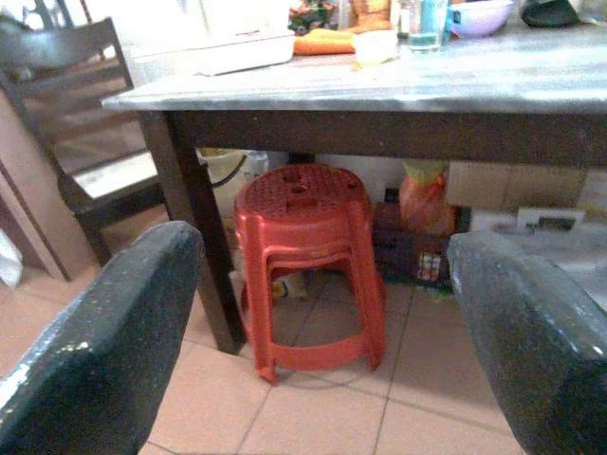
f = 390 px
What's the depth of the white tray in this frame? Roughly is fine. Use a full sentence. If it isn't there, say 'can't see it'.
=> From the viewpoint of this photo, the white tray is 76 cm away.
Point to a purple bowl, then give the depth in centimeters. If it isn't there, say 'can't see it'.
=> x=485, y=14, 80 cm
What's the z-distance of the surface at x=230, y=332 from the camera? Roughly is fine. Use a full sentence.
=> The depth at the surface at x=230, y=332 is 102 cm.
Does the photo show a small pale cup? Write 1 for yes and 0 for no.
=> 1
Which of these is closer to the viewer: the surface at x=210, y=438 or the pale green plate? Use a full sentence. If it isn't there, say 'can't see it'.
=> can't see it
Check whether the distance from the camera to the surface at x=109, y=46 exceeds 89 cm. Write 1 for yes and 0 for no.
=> 1
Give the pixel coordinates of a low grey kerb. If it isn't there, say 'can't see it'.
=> can't see it
